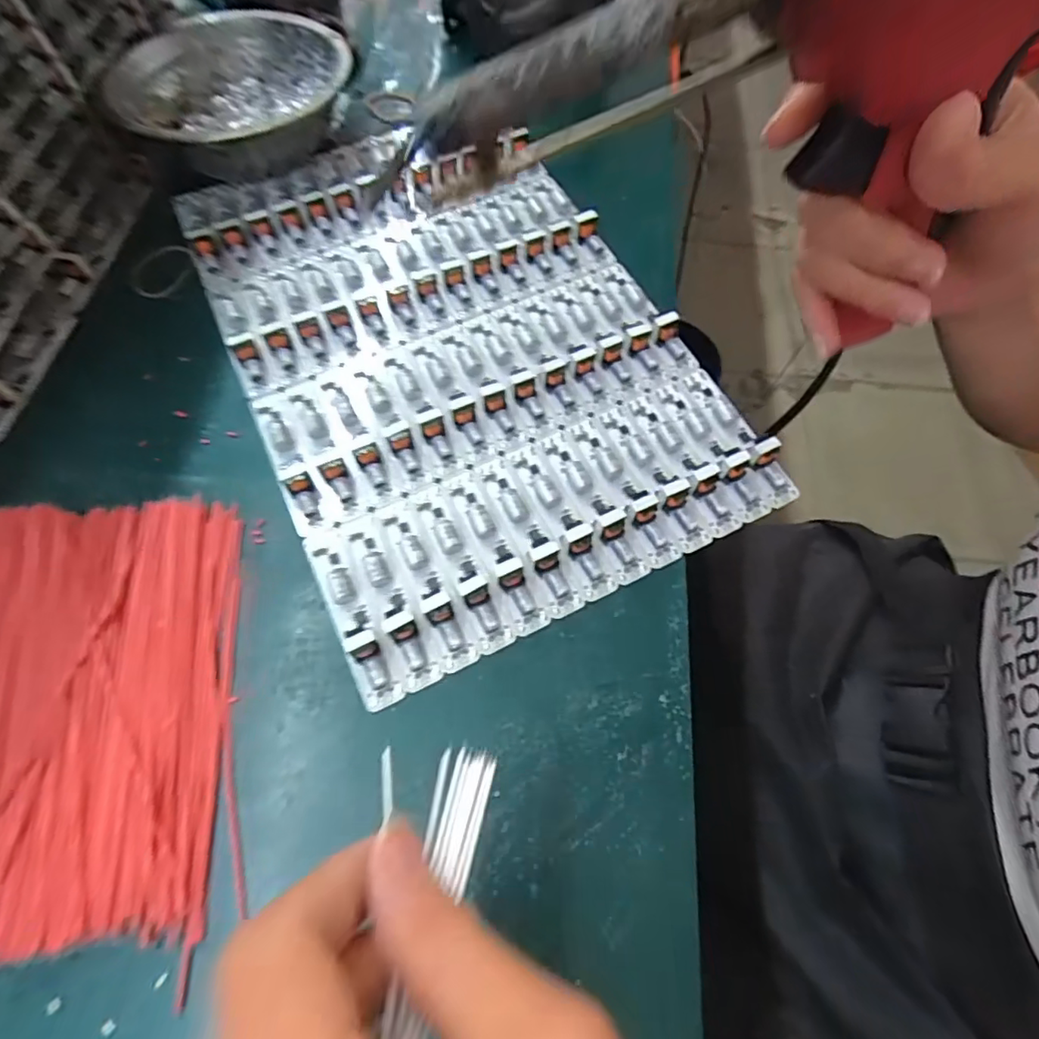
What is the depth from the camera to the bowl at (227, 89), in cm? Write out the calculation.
Opposite edges: (99, 83), (346, 83)
Real span across the view: about 14.6 cm
Span in pixels = 346 - 99 = 247 px
Focal length: about 570 px
Distance = focal length * real span / span in pixels = 570 * 14.6 / 247 = 33.7 cm
